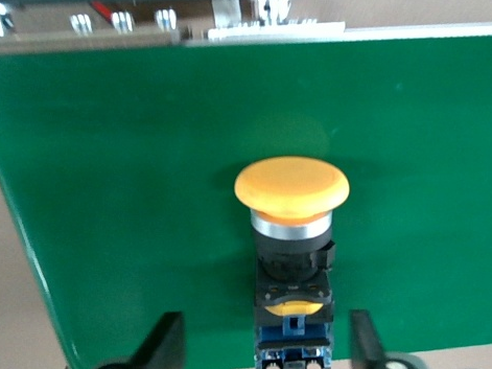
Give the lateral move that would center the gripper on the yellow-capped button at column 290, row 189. right 0.4 inches
